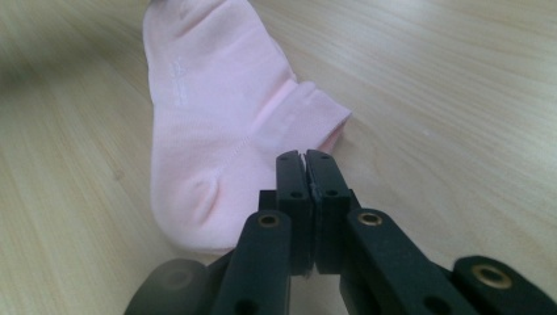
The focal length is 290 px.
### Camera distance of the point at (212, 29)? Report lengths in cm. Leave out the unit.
19.3

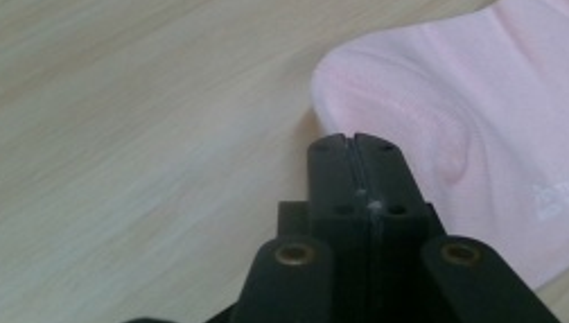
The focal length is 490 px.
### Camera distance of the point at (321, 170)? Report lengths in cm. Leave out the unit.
9.0

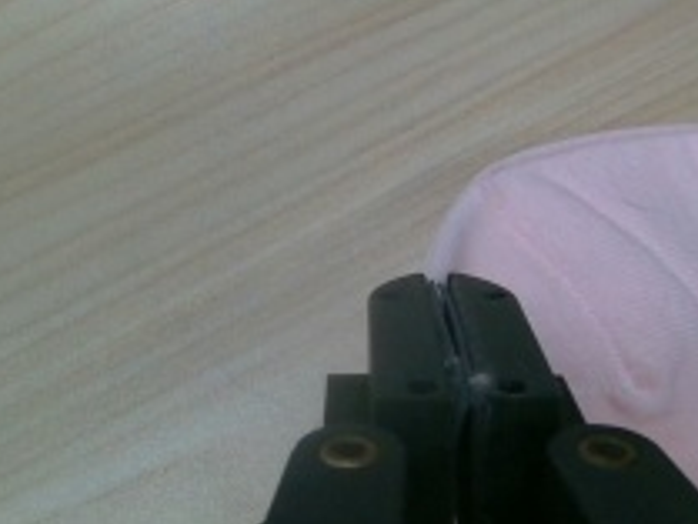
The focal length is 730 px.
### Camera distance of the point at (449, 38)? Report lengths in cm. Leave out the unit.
16.2

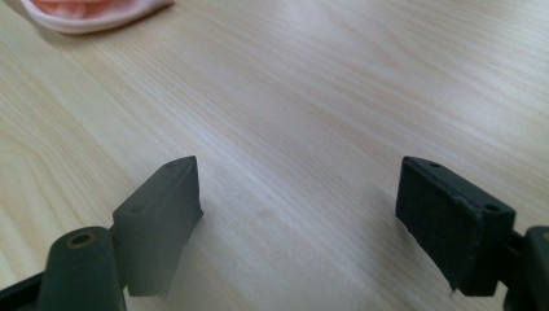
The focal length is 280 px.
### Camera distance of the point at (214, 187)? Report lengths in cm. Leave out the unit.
11.2

